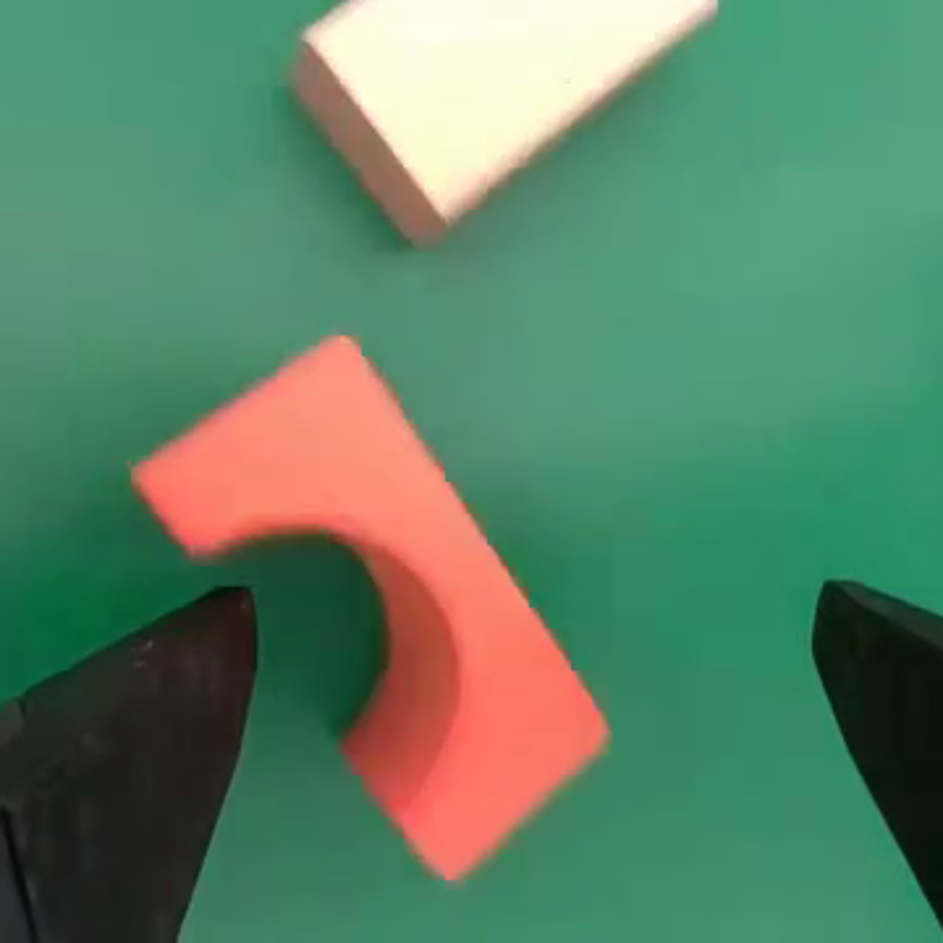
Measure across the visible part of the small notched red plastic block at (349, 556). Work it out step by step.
Real size: about 6.3 cm
Endpoints: (235, 401), (534, 808)
Size in the image = sqrt((534 - 235)^2 + (808 - 401)^2) = 505 px
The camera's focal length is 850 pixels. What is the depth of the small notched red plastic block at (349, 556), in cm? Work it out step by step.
Distance from the camera = focal length * real size / size in the image = 850 * 6.3 / 505 = 10.6 cm
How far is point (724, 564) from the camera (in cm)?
15.4
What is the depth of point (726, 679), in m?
0.154
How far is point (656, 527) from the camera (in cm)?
14.8
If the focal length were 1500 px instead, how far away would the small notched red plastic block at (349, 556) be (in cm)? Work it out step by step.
Distance from the camera = focal length * real size / size in the image = 1500 * 6.3 / 505 = 18.7 cm
